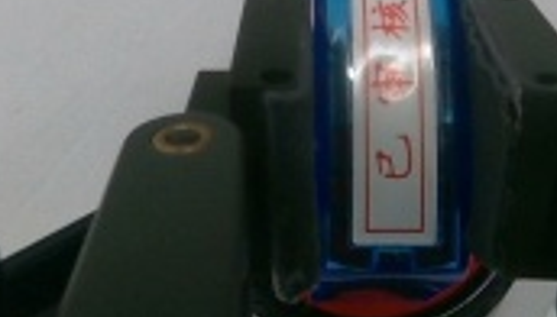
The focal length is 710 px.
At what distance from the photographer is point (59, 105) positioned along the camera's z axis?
0.15 metres

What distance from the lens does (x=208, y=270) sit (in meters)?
0.06

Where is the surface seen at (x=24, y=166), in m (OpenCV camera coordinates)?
(-0.053, 0.001, 0.152)

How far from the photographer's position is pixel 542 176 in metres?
0.08

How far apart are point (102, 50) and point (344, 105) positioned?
88mm

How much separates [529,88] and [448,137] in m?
0.01

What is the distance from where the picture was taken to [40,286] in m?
0.08

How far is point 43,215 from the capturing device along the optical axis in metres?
0.15

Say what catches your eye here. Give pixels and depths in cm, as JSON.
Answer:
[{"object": "blue stamp", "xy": [393, 40], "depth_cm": 8.5}]

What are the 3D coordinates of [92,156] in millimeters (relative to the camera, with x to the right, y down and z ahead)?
(-39, -1, 153)

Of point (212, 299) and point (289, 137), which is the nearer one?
point (212, 299)

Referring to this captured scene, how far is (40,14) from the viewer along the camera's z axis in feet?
0.52

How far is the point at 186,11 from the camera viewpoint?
6.30 inches

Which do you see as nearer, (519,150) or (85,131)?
(519,150)

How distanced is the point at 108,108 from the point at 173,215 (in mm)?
92

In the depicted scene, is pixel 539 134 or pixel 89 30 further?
pixel 89 30

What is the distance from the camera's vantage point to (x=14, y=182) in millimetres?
151
